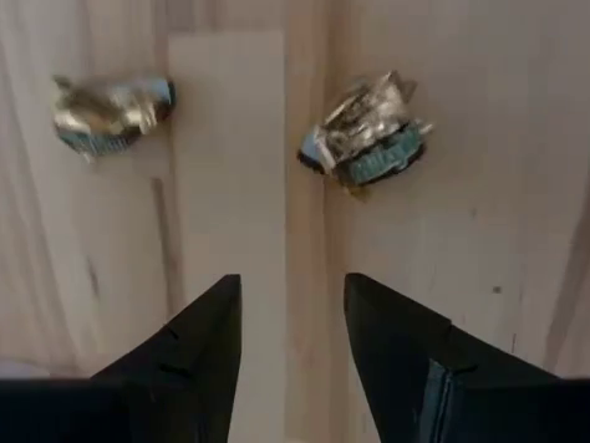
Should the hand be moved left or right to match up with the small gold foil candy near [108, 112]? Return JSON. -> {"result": "left"}
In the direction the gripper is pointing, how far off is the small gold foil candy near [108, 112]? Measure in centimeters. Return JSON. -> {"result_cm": 4.7}
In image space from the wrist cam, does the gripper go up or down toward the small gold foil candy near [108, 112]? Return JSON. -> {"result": "up"}
